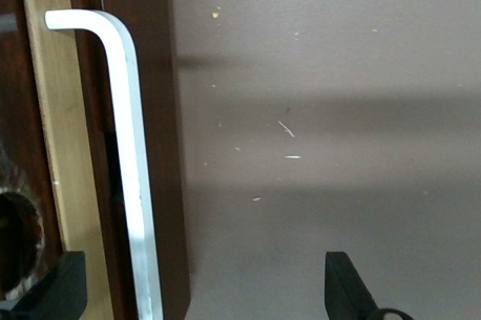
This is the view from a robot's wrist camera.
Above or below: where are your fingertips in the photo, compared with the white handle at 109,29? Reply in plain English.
The fingertips appear below the white handle at 109,29 in the photo.
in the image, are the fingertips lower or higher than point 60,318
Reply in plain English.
The fingertips are higher in the image.
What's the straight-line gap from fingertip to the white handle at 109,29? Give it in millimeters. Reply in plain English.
That's about 99 mm.
